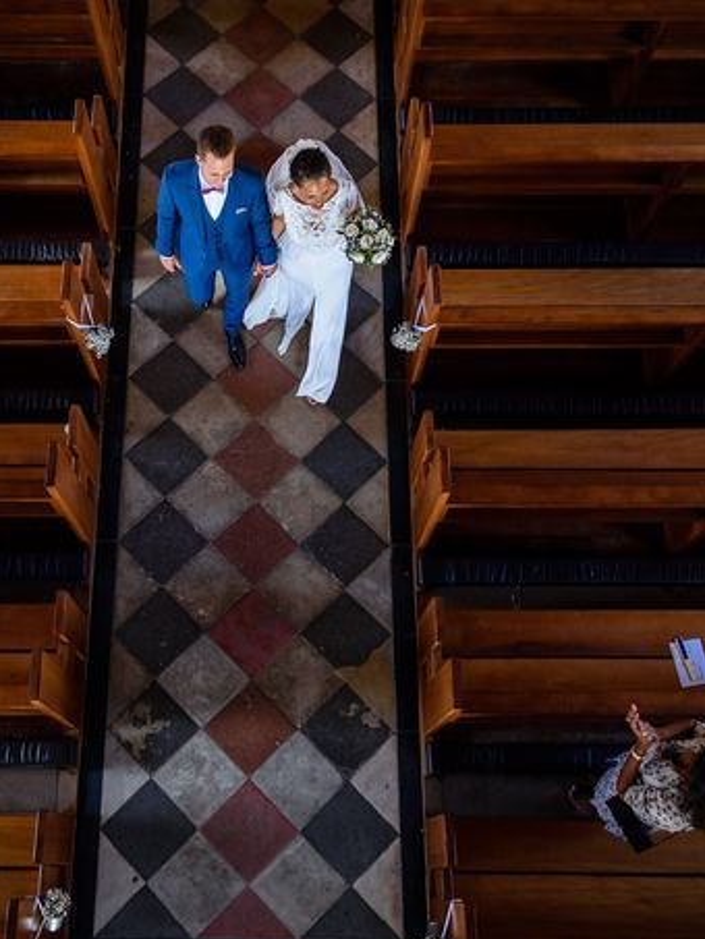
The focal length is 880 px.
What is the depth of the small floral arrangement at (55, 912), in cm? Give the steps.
Edge pixels: (53, 886), (53, 933)
Actual size ≈ 15.4 cm
Apparent size = 933 - 886 = 47 px
Depth = focal length * actual size / apparent size = 880 * 15.4 / 47 = 288.3 cm
